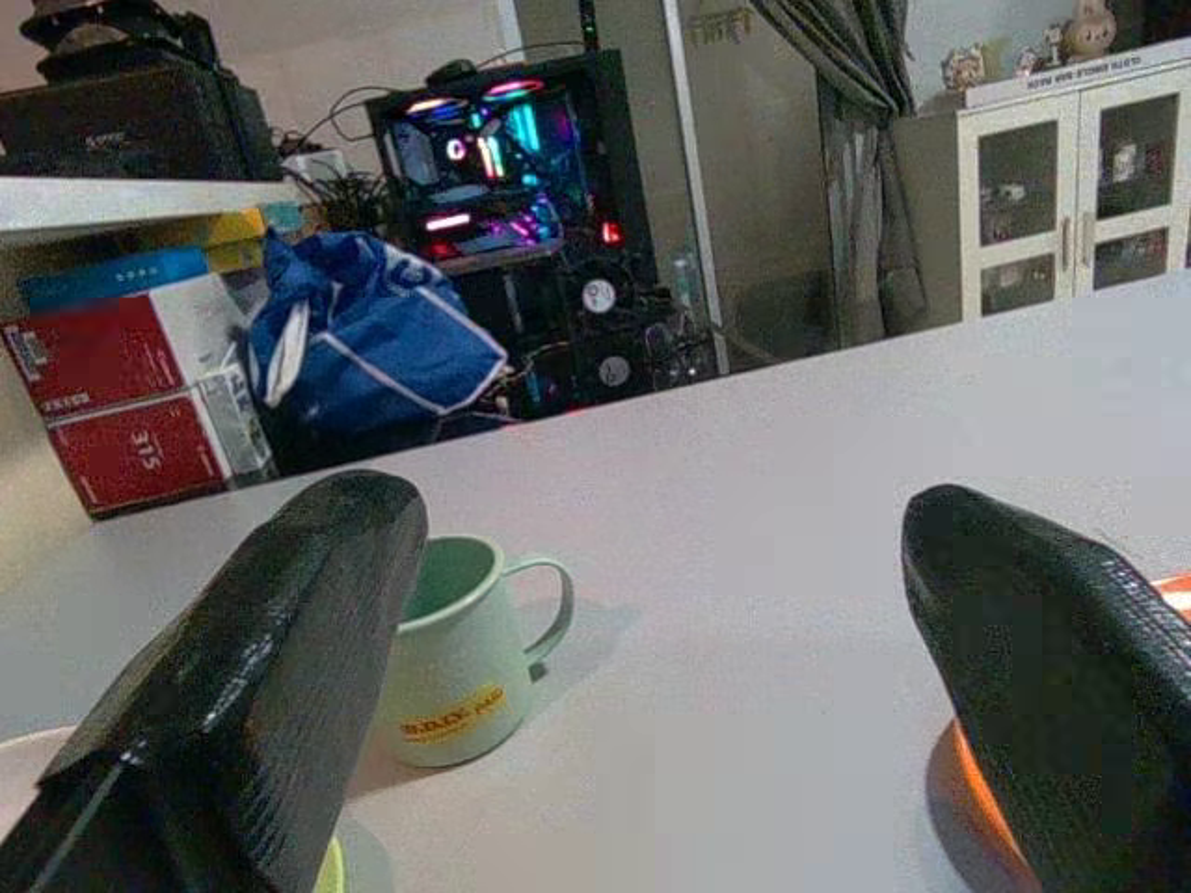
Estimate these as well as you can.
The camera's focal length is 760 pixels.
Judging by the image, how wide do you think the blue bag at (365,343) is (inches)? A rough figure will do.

Approximately 11 in

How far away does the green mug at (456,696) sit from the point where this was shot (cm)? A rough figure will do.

Approximately 32 cm

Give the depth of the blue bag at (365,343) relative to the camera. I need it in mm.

Approximately 827 mm

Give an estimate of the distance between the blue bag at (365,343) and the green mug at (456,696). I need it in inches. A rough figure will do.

Approximately 23 in

